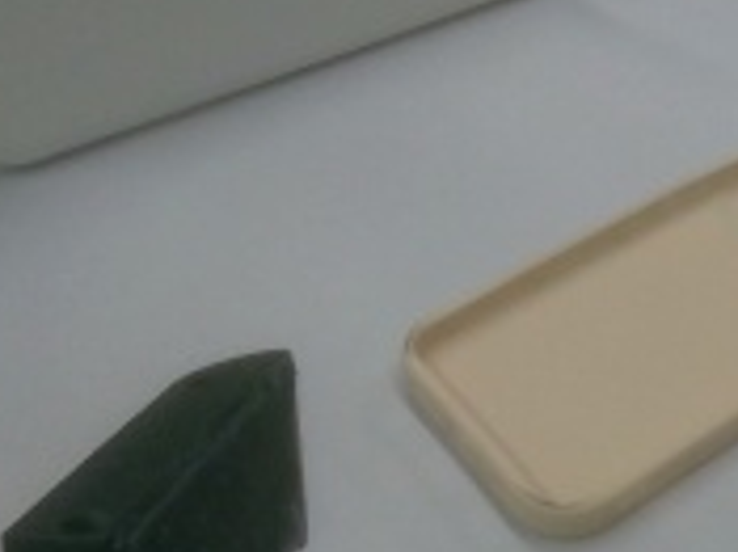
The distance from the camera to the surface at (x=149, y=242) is 13.0 inches.
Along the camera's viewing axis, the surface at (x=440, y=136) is 13.5 inches out.
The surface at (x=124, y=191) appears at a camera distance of 14.0 inches.
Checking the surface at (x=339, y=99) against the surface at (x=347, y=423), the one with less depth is the surface at (x=347, y=423).
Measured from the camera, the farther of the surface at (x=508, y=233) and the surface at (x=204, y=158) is the surface at (x=204, y=158).
